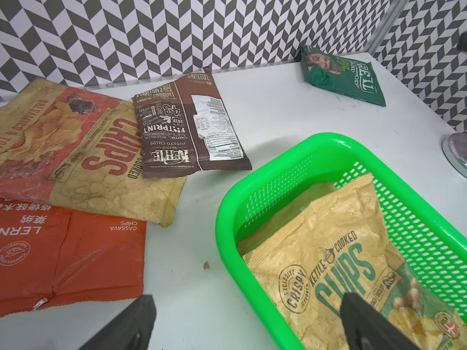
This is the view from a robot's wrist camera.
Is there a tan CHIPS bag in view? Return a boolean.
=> True
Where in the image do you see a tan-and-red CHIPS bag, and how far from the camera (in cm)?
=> (62, 152), 26.3 cm
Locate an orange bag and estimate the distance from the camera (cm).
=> (32, 254), 21.3 cm
